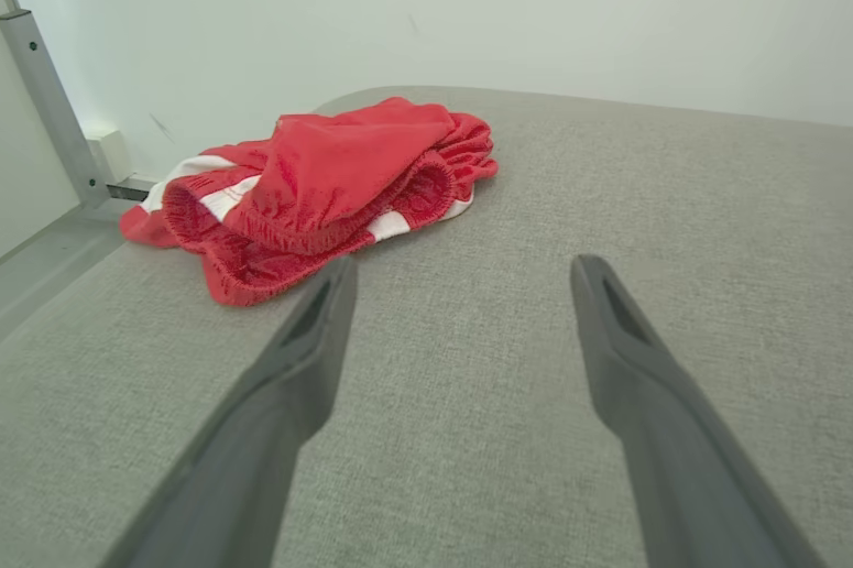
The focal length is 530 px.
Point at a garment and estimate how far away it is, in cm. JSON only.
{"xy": [277, 203], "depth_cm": 24.3}
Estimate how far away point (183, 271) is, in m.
0.29
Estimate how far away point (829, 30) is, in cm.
54.3
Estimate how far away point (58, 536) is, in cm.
19.2
